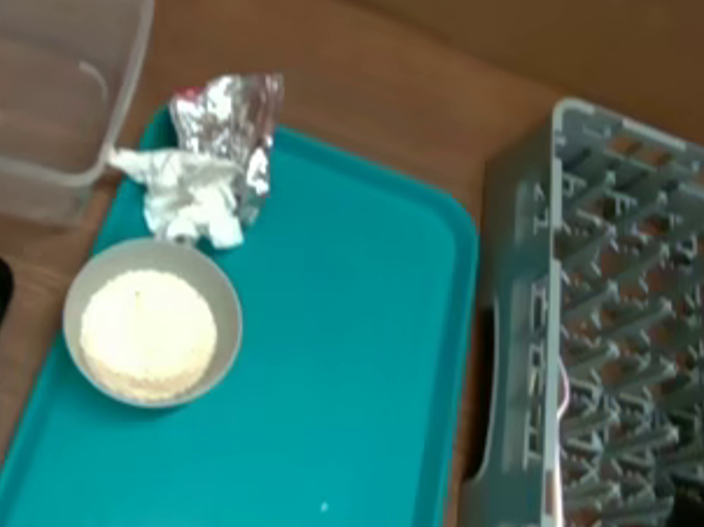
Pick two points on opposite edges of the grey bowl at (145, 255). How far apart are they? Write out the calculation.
Physical size ≈ 12.2 cm
Edges: (64, 322), (241, 322)
Size in the image = 241 - 64 = 177 px
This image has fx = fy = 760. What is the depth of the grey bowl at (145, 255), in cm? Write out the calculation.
Distance = focal length · physical size / size in the image = 760 · 12.2 / 177 = 52.4 cm
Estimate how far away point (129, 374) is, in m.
0.531
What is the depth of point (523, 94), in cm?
79.0
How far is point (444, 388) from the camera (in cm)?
60.8
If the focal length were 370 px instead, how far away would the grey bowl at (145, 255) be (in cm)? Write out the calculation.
Distance = focal length · physical size / size in the image = 370 · 12.2 / 177 = 25.5 cm
